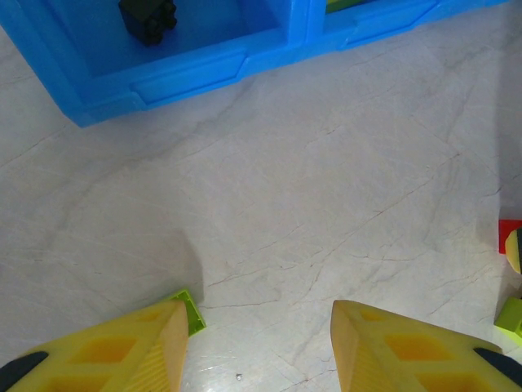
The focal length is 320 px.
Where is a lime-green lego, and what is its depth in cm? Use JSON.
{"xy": [508, 322], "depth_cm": 28.0}
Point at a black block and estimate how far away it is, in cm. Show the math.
Location: (148, 18)
Opposite edges: (125, 22), (175, 22)
Apparent span = 175 - 125 = 50 px
True span ≈ 3.5 cm
Distance from the camera = focal length * true span / apparent span = 320 * 3.5 / 50 = 22.4 cm
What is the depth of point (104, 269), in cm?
22.5
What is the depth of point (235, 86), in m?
0.253
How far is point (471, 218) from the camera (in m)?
0.290
